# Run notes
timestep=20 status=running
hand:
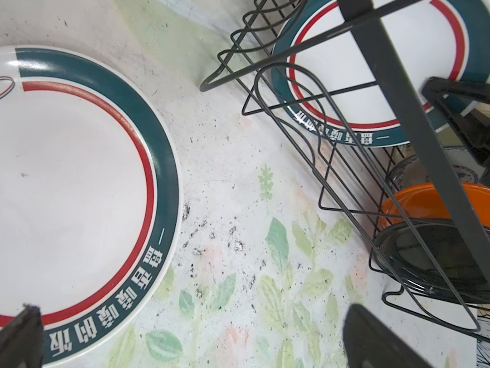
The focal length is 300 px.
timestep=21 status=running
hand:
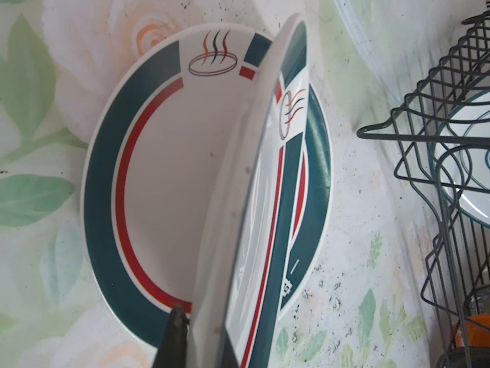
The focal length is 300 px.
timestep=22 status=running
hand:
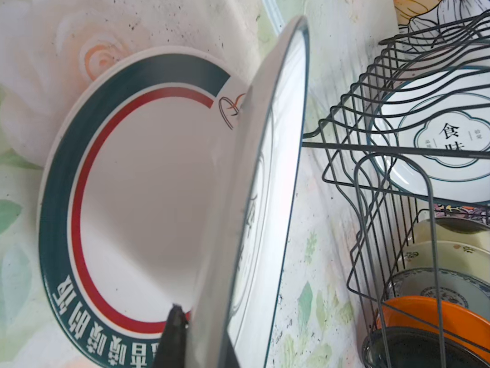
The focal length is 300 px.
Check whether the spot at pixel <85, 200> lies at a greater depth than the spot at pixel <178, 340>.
Yes
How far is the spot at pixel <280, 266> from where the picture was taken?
About 9.4 inches
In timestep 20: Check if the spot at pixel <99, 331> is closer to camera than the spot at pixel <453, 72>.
Yes
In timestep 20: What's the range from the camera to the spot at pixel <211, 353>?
About 10.9 inches
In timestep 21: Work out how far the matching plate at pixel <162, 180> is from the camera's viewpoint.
About 6.3 inches
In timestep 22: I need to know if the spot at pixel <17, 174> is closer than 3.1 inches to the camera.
No
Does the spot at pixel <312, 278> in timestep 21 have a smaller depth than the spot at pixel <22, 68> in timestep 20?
No
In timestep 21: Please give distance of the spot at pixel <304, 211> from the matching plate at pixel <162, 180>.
About 4.4 inches
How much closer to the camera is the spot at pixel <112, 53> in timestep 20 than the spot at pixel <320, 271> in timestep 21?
2.5 inches
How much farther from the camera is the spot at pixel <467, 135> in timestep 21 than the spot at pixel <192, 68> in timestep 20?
3.8 inches
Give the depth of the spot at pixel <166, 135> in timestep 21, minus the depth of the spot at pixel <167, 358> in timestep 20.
-3.5 inches
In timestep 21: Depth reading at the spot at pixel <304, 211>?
About 9.1 inches
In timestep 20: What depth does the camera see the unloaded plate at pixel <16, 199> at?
About 6.8 inches
